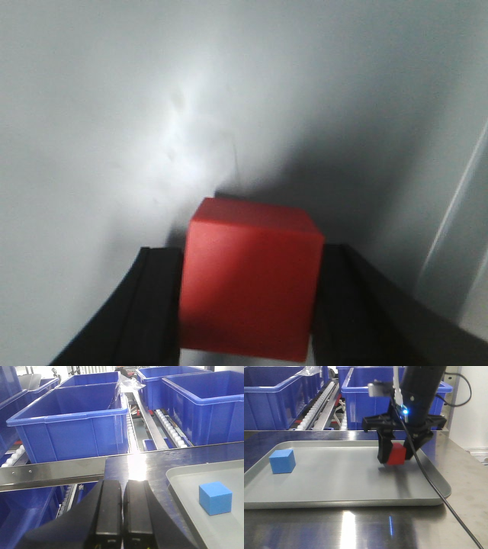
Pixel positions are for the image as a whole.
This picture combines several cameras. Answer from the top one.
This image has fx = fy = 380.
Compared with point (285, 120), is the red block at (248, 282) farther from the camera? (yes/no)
No
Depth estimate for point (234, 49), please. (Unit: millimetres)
That's 127 mm.
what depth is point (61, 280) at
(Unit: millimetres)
About 143 mm.
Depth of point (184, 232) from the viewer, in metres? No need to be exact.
About 0.14 m from the camera.
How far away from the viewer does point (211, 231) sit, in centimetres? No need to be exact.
Roughly 9 cm from the viewpoint.
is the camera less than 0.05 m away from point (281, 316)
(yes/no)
No
